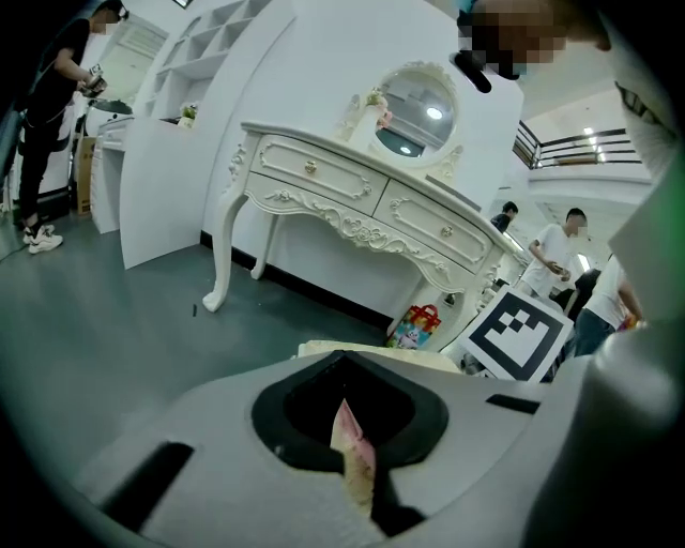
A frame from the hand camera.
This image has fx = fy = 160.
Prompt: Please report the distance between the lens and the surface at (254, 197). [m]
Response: Approximately 0.414 m.

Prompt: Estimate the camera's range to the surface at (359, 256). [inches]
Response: Looks like 35.0 in.

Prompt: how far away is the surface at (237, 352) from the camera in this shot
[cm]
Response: Its depth is about 50.6 cm.

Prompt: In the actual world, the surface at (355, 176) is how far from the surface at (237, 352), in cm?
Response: The distance is about 72.3 cm.

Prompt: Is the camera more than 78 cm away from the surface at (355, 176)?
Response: no

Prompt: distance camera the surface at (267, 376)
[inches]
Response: It's roughly 2.7 in from the lens.

